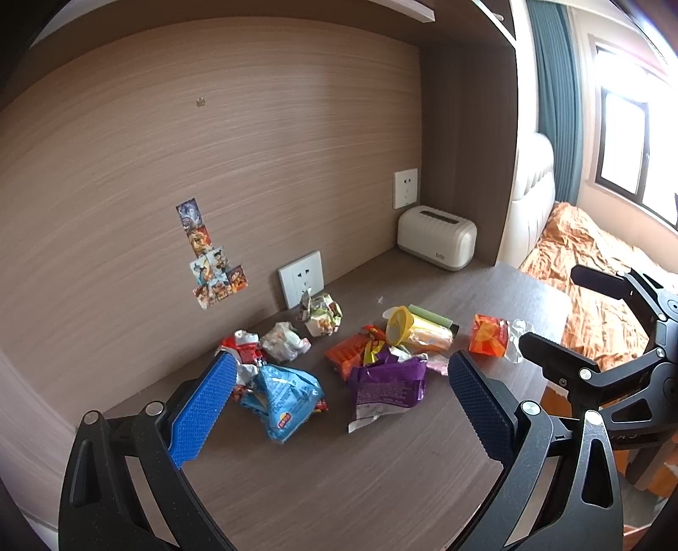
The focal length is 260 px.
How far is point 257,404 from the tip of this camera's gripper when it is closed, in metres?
0.186

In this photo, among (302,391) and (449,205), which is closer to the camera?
(302,391)

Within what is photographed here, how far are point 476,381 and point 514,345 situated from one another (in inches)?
13.86

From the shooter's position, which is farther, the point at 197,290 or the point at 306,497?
the point at 197,290

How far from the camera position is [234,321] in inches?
15.90

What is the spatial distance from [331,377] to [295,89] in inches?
16.36

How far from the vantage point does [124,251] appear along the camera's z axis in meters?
0.242

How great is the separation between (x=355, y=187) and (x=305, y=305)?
0.773ft

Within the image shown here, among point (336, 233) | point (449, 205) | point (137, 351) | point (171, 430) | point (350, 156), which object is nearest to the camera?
point (171, 430)

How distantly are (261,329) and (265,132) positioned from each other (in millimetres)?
313

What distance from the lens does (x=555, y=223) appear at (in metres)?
1.193

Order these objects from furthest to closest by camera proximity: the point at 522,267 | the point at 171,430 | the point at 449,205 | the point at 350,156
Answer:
the point at 522,267
the point at 449,205
the point at 350,156
the point at 171,430

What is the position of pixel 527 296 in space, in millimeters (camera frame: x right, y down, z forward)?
(389, 23, 439)

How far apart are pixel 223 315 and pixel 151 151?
0.877ft

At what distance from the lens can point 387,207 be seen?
0.541 m

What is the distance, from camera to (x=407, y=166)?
1.726 ft

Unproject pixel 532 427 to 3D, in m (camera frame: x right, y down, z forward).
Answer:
(0.058, 0.043, 0.054)

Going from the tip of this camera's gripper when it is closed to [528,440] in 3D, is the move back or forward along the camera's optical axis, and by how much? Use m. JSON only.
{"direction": "back", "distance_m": 0.081}

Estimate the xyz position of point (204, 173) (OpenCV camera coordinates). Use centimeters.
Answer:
(-17.0, -14.0, 27.6)

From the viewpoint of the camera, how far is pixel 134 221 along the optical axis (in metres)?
0.237

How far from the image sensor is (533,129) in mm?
1249

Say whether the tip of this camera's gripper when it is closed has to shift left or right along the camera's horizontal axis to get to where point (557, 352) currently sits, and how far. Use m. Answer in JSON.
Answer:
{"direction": "right", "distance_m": 0.113}

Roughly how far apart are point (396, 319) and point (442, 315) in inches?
4.91

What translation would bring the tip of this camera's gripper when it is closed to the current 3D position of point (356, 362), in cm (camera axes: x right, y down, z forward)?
(2.2, 6.5, 19.7)

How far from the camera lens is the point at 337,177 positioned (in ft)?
1.374

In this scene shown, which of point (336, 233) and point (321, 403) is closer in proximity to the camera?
point (321, 403)

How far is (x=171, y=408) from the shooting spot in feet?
0.223
